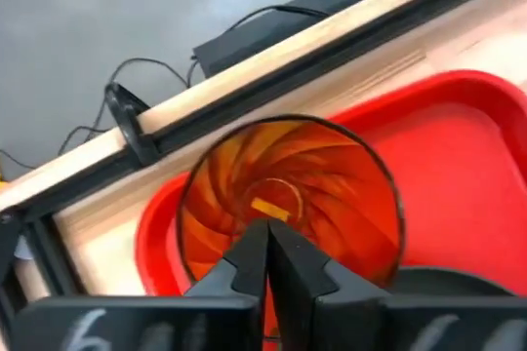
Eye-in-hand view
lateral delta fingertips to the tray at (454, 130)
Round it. right 7 inches
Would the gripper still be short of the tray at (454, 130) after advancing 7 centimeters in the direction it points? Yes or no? yes
